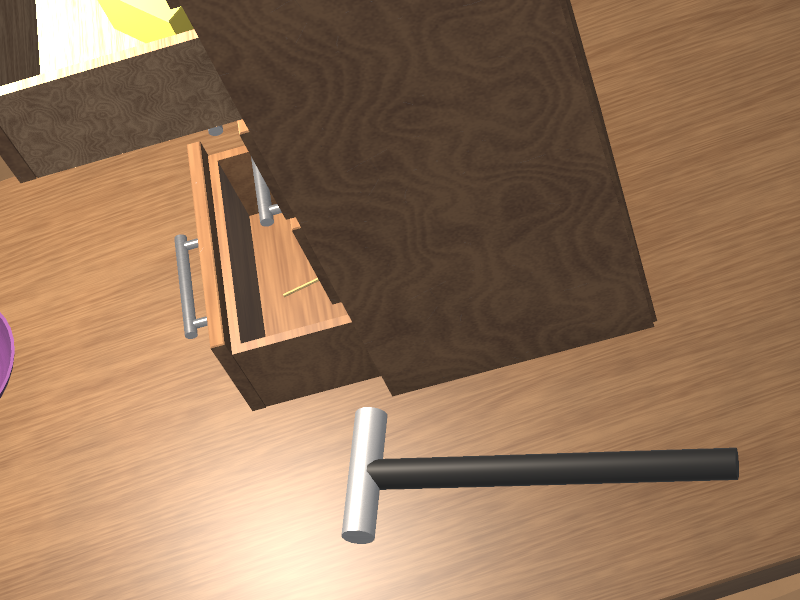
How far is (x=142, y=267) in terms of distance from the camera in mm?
1801

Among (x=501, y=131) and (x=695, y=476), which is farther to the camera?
(x=695, y=476)

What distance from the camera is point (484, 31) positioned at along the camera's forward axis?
1300 mm

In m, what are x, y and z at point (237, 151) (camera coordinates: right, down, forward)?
(-0.139, -0.127, 1.711)

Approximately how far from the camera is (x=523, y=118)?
138.2cm

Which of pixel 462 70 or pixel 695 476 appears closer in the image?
pixel 462 70

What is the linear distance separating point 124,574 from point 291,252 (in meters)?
0.318

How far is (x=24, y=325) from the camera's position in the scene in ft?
5.907

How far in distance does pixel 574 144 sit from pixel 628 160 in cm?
32.0

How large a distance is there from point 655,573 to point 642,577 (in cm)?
1.0

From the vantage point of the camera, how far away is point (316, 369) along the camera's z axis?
5.388ft

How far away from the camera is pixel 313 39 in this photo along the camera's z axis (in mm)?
1282

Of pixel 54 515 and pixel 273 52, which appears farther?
pixel 54 515

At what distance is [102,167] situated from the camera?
1873 millimetres

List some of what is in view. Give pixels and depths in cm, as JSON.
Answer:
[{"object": "hammer", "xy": [506, 471], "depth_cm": 157.4}]

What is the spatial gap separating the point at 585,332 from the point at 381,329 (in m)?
0.173

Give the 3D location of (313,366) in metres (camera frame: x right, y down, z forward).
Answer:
(-0.071, 0.055, 1.638)

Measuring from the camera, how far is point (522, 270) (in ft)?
5.045
